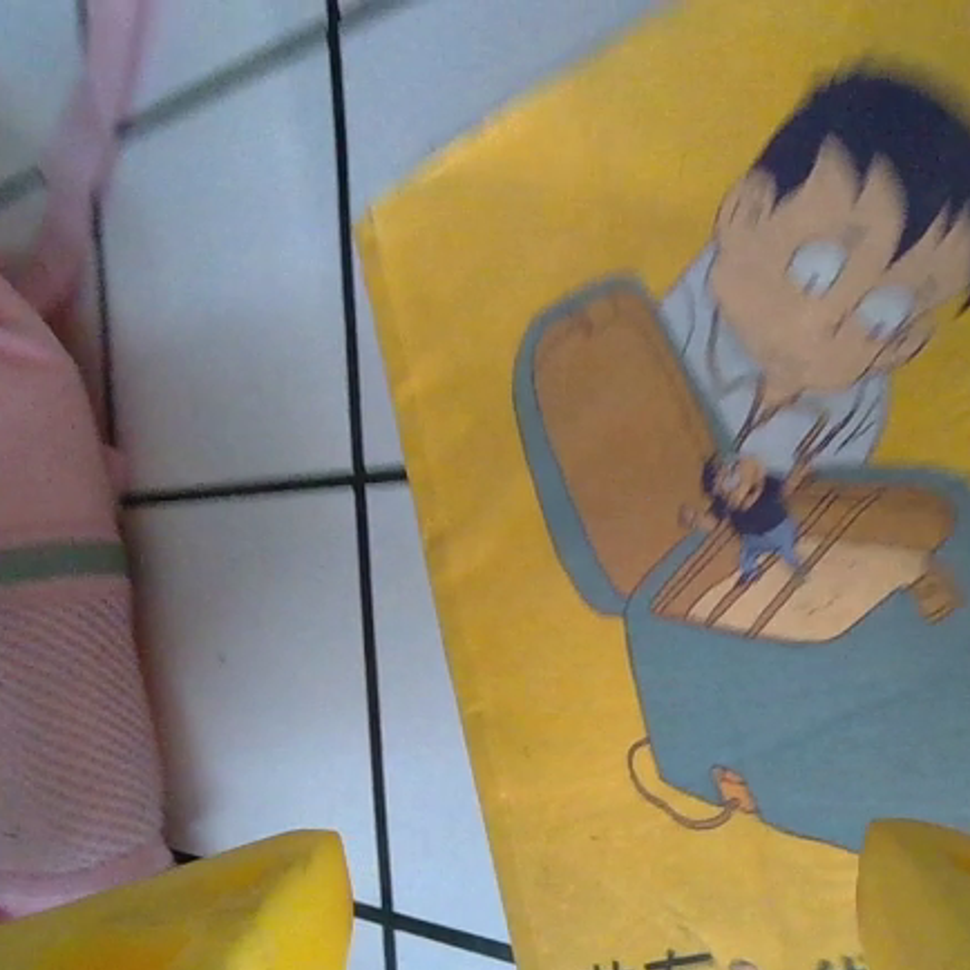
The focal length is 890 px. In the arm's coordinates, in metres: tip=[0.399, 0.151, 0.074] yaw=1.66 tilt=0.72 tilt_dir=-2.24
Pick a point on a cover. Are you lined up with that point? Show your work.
Cover: at (803, 515)
Where the gripper would land, going straight down: (764, 774)
Error right in the picture ≈ 0.007 m
Error up in the picture ≈ 0.038 m
Picture right, in the arm's axes = (cos(yaw), sin(yaw)) = (cos(1.66), sin(1.66)) = (-0.089, 0.996)
Picture up, in the arm's axes = (-sin(yaw), cos(yaw)) = (-0.996, -0.089)
Move = error right · picture right + error up · picture up = 0.007 · (-0.089, 0.996) + 0.038 · (-0.996, -0.089) = (-0.038, 0.004) m
Goal = tip + move = (0.399, 0.151) + (-0.038, 0.004) = (0.361, 0.155) m
Distance to move = √((-0.038)² + 0.004²) = 0.038 m
Lined up (within 0.02 m)? 0.038 ≥ 0.02, so no
